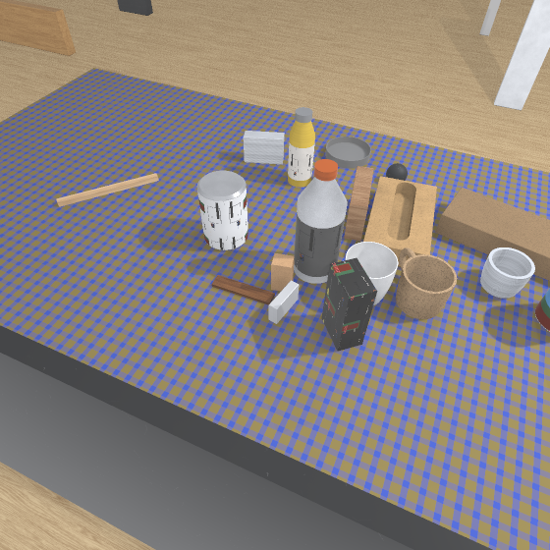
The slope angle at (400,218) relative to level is 0°.
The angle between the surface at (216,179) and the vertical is 90°.
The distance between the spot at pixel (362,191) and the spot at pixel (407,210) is 11.4 cm.
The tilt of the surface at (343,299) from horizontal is 89°.
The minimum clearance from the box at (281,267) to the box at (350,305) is 6.5 cm.
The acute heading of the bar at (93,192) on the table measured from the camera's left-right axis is 27°.
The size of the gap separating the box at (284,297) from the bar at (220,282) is 1.5 cm.
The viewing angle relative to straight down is 42°.
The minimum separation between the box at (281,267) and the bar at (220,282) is 0.8 cm.
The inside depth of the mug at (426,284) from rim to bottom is 5.8 cm.
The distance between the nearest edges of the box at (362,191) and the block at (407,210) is 0.5 cm.
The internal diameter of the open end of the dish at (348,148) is 8.9 cm.
